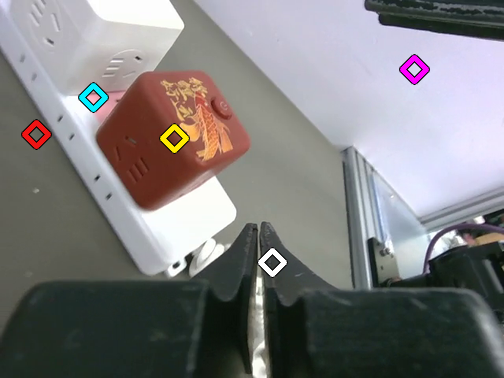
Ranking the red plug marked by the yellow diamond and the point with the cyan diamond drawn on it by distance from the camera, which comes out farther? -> the point with the cyan diamond drawn on it
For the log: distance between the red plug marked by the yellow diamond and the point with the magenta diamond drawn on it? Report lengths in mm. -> 481 mm
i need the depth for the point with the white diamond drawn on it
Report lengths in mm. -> 93 mm
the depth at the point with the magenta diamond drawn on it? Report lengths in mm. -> 489 mm
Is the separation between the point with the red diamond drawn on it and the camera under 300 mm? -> yep
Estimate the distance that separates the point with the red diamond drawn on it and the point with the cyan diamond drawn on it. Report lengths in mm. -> 40 mm
